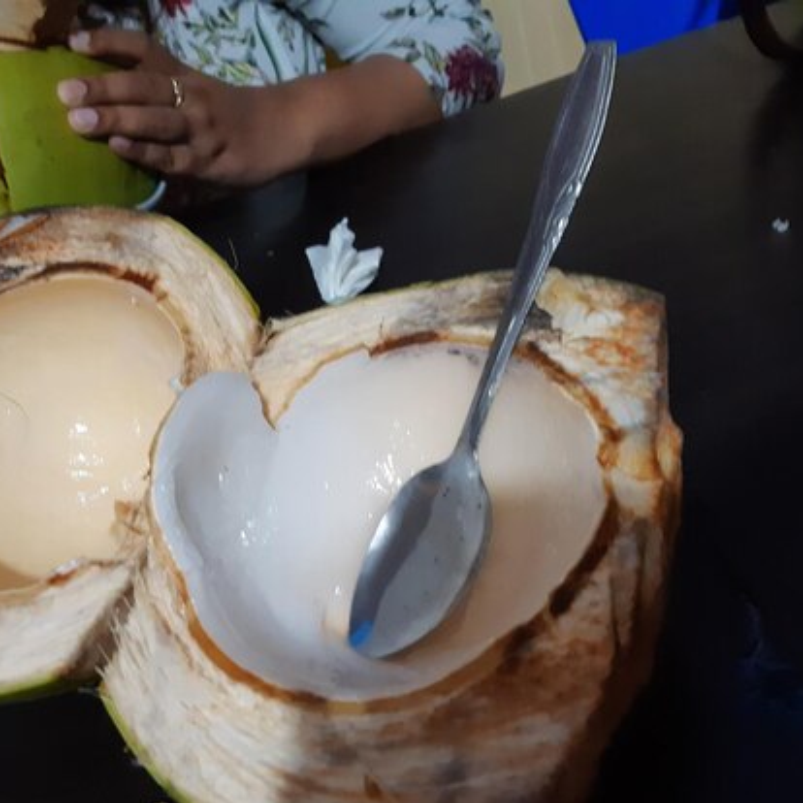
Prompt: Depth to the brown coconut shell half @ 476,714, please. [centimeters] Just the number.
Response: 45.2

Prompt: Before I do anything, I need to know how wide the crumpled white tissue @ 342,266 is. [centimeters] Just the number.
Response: 3.2

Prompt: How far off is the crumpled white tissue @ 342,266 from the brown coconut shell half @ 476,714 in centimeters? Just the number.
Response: 32.8

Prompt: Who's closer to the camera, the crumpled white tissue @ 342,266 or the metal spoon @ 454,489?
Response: metal spoon

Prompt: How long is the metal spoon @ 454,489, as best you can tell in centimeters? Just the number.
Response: 20.2

